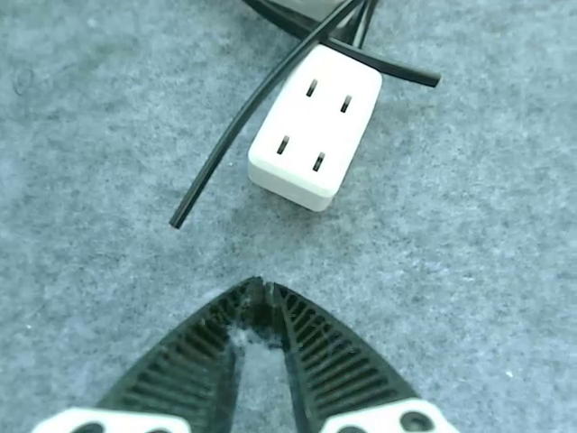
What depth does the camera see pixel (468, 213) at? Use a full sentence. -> The photo places pixel (468, 213) at a depth of 146 mm.
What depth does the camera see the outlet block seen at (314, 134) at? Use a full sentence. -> The photo places the outlet block seen at (314, 134) at a depth of 129 mm.
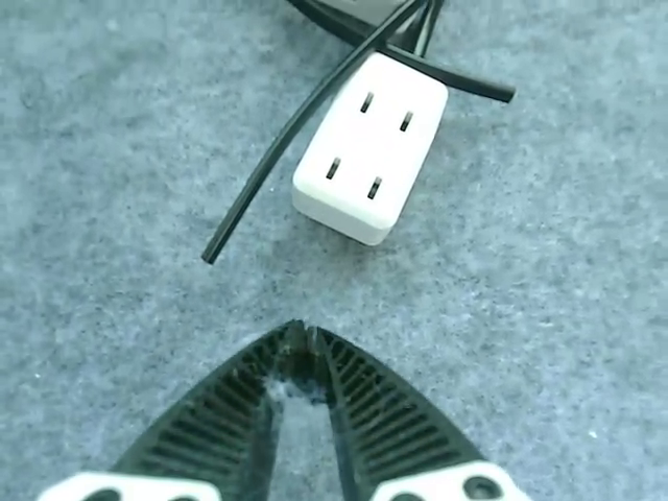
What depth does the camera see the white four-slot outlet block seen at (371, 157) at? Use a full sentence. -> The photo places the white four-slot outlet block seen at (371, 157) at a depth of 129 mm.
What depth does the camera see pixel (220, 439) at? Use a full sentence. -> The photo places pixel (220, 439) at a depth of 89 mm.
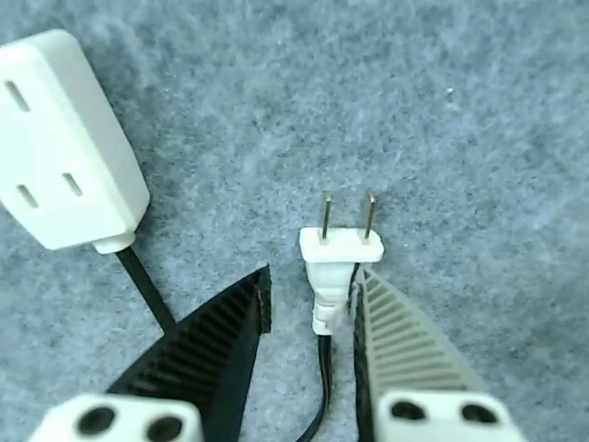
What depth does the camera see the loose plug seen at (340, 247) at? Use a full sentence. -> The photo places the loose plug seen at (340, 247) at a depth of 116 mm.
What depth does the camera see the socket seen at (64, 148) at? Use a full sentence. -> The photo places the socket seen at (64, 148) at a depth of 88 mm.
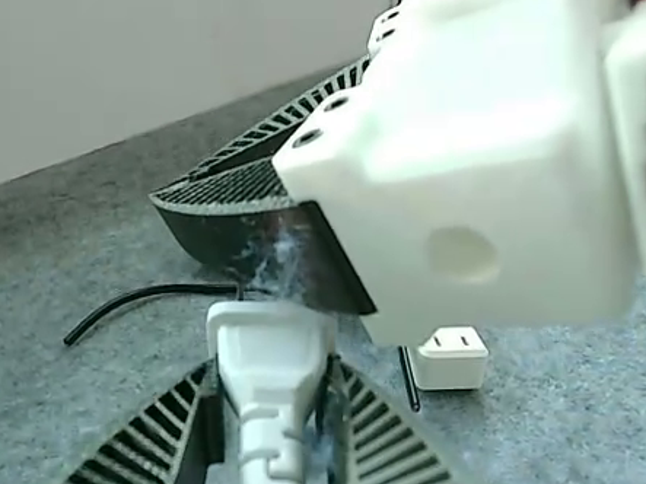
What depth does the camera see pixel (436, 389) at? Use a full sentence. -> The photo places pixel (436, 389) at a depth of 293 mm.
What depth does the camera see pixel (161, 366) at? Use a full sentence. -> The photo places pixel (161, 366) at a depth of 303 mm.
